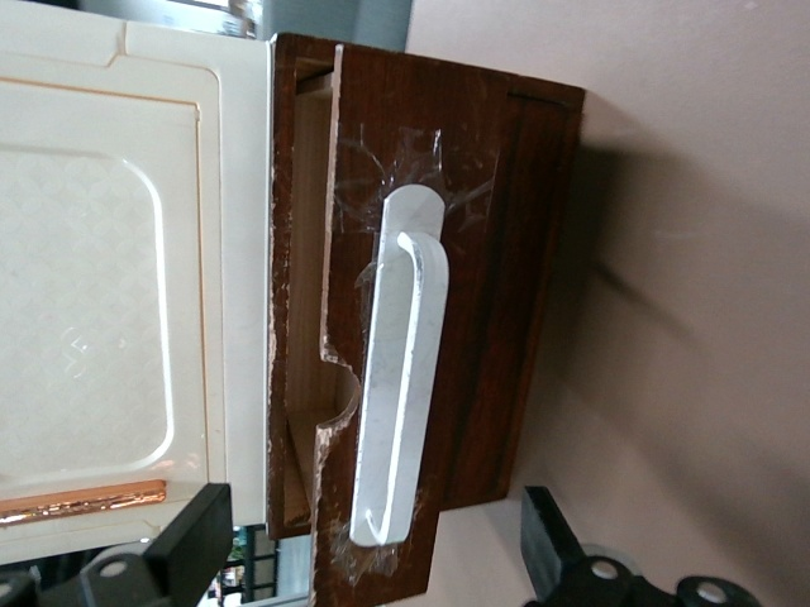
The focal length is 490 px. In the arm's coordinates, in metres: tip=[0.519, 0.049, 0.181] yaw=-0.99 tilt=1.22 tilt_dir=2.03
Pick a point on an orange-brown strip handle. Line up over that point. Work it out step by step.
Orange-brown strip handle: pixel (82, 502)
Spot straight below the gripper: (760, 410)
Offset right in the image ≈ -0.223 m
Offset up in the image ≈ -0.083 m
Image right, in the arm's axes = (cos(yaw), sin(yaw)) = (cos(-0.99), sin(-0.99)) = (0.549, -0.836)
Image up, in the arm's axes = (-sin(yaw), cos(yaw)) = (0.836, 0.549)
Move = offset right × image right + offset up × image up = -0.223 × (0.549, -0.836) + (-0.083) × (0.836, 0.549) = (-0.192, 0.141) m
New position = tip + move = (0.519, 0.049) + (-0.192, 0.141) = (0.327, 0.190) m
Distance to move = √((-0.192)² + 0.141²) = 0.238 m
Already lined up (within 0.02 m)? 0.238 ≥ 0.02, so no
